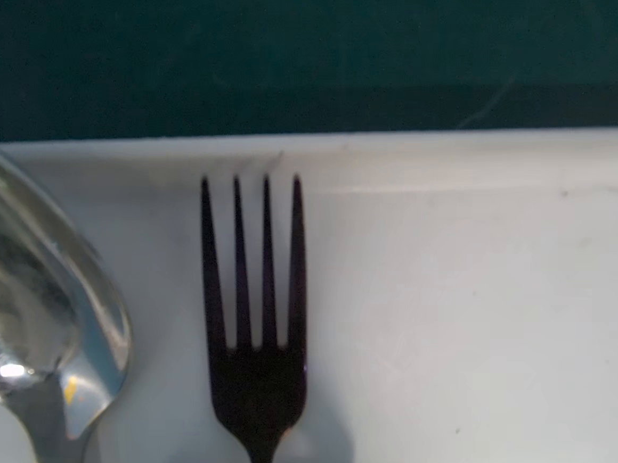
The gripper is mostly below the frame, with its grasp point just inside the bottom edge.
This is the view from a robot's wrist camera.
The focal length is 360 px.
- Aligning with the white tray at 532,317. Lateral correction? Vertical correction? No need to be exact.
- Adjust 3 inches right and 1 inch up.
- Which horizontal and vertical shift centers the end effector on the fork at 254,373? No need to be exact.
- Slide 0 inches left and 1 inch up.
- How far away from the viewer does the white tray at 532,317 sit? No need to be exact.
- It's 4 inches away.
